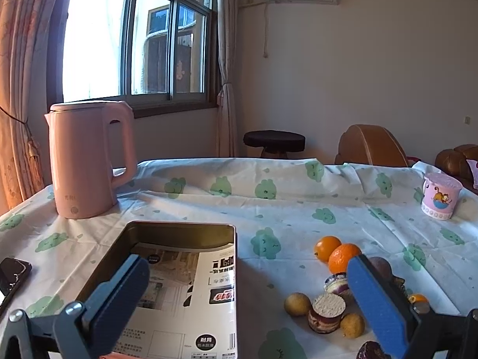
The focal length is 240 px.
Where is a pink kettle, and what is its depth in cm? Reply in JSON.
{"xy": [85, 183], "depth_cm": 36.9}
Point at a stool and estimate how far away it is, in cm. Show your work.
Pixel: (274, 142)
Endpoints: (243, 142), (304, 146)
Size in pixels = √((304 - 243)² + (146 - 142)²) = 61 px
Physical size ≈ 56.8 cm
Distance from the camera = focal length × physical size / size in pixels = 240 × 56.8 / 61 = 223.5 cm
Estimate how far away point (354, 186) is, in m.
0.492
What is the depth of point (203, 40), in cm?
205.8
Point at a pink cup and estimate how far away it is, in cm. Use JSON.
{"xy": [441, 190], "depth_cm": 38.8}
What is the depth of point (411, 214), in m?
0.429
